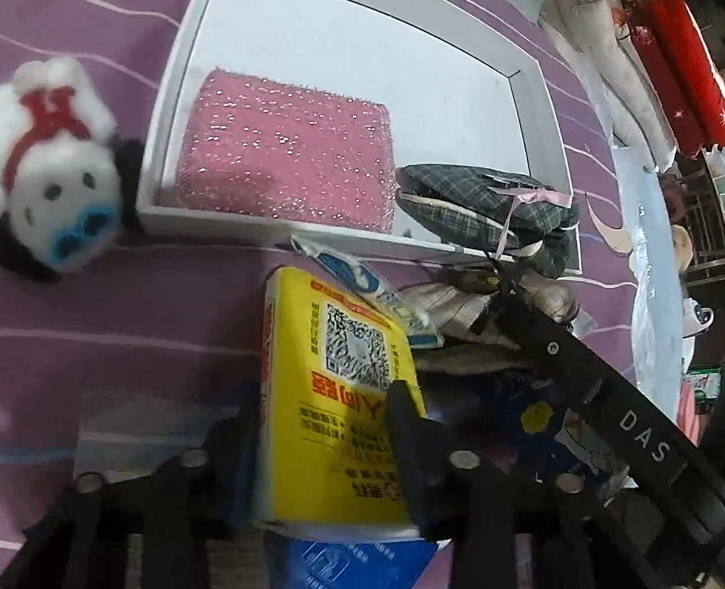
pixel x=504, y=130 camera depth: 25.0 cm.
3D dist pixel x=602, y=235 to pixel x=286, y=232: 30.5 cm.
camera-nearest of pixel x=20, y=326 and pixel x=602, y=235: Pixel x=20, y=326.
pixel x=536, y=246 distance from lens: 16.9 cm.
pixel x=286, y=232 observed depth: 13.1 cm.
